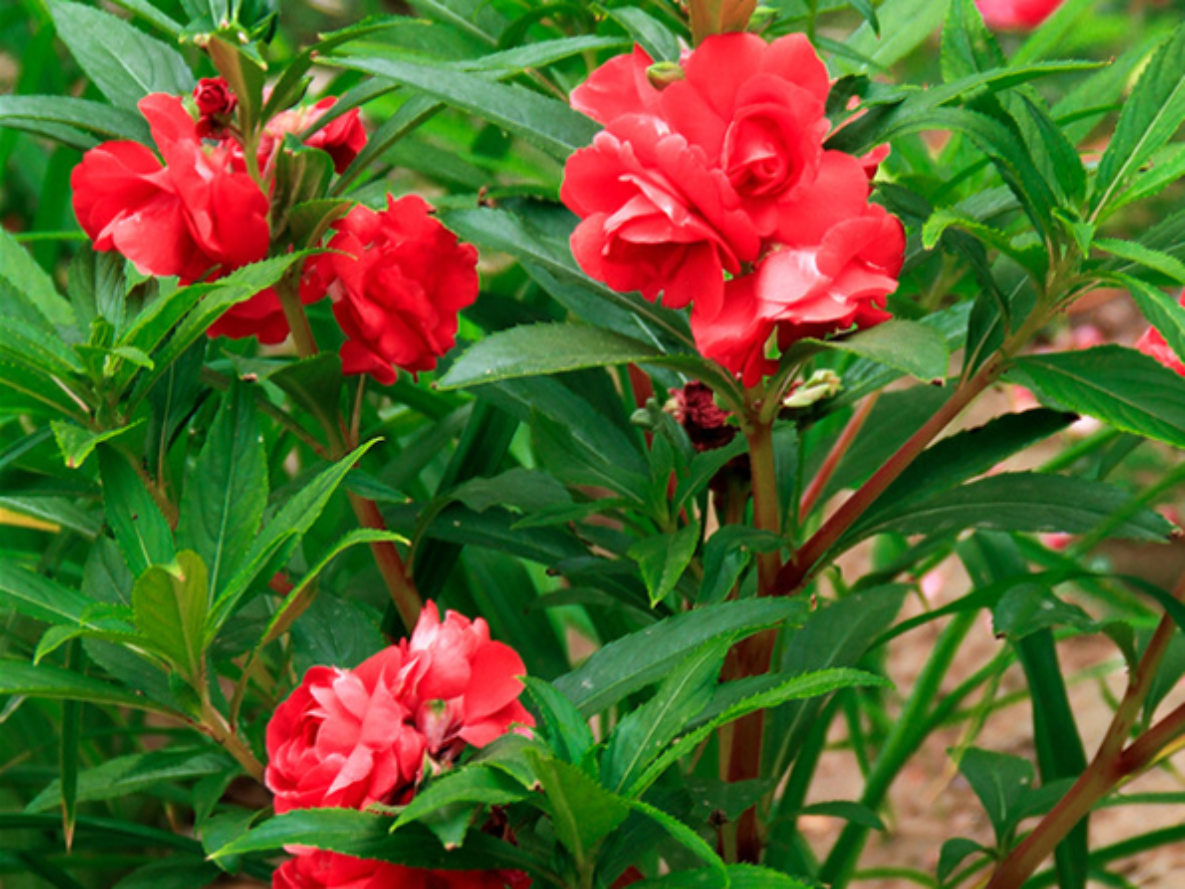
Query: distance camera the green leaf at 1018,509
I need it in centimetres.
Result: About 54.2 centimetres.
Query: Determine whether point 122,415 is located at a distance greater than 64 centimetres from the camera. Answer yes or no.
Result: No.
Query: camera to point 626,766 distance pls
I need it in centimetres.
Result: About 46.6 centimetres.
